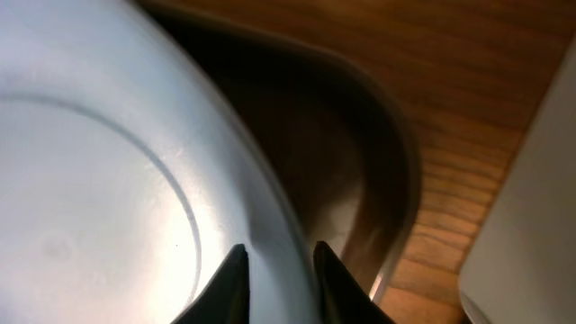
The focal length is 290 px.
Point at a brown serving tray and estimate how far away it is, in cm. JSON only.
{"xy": [325, 122], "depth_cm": 10.5}
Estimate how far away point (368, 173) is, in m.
0.110
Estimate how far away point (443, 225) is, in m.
0.116
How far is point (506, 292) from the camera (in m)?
0.102
